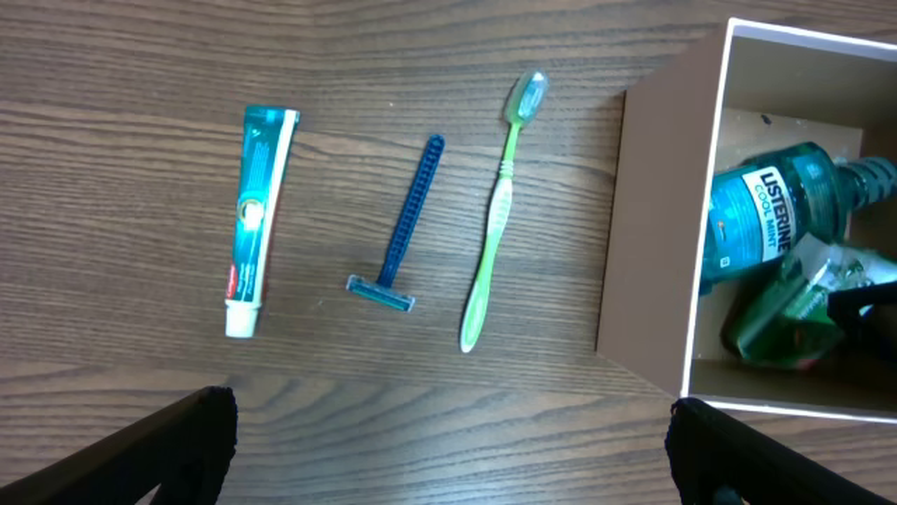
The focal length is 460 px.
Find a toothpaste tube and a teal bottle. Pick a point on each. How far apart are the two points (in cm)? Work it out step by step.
Toothpaste tube: at (269, 121), depth: about 28.4 cm
Teal bottle: at (789, 195), depth: about 28.1 cm
Gap across the image: about 32.8 cm
Depth gap = 28.4 - 28.1 = 0.3 cm
Total distance = sqrt(gap across the image^2 + depth gap^2) = sqrt(32.8^2 + 0.3^2) = 32.8 cm
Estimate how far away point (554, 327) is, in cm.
31.2
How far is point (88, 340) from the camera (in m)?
0.284
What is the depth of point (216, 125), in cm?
28.9
